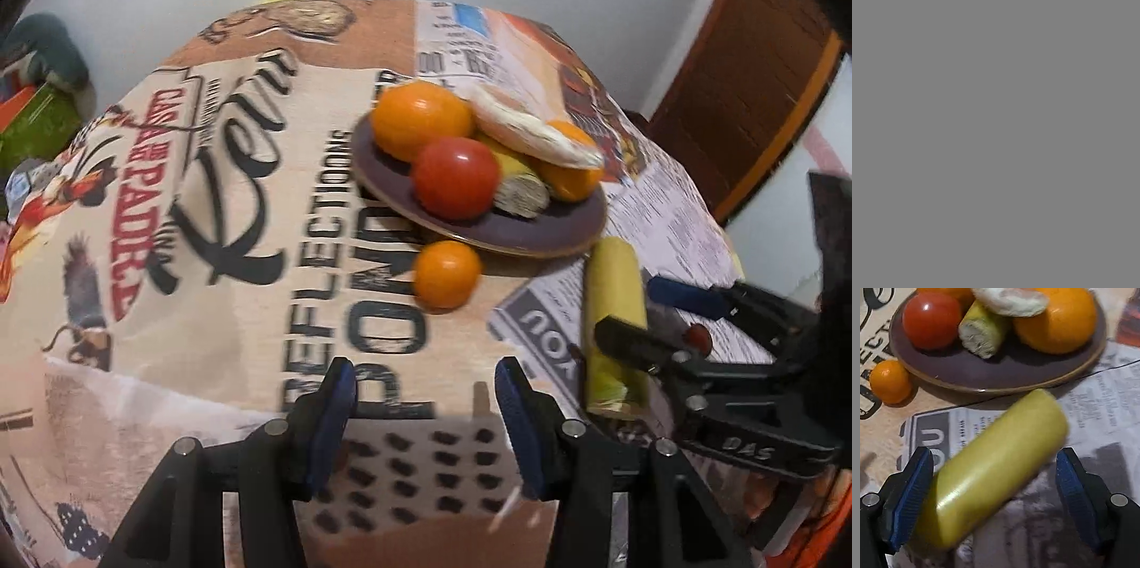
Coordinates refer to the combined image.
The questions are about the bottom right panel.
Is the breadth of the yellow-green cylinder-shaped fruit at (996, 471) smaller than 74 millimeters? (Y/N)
Y
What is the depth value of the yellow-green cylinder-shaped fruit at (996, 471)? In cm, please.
11.3 centimeters
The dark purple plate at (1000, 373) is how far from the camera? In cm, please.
17.2 centimeters
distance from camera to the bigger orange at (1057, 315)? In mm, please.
150 millimeters
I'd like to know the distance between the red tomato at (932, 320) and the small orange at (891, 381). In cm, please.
5.2 centimeters
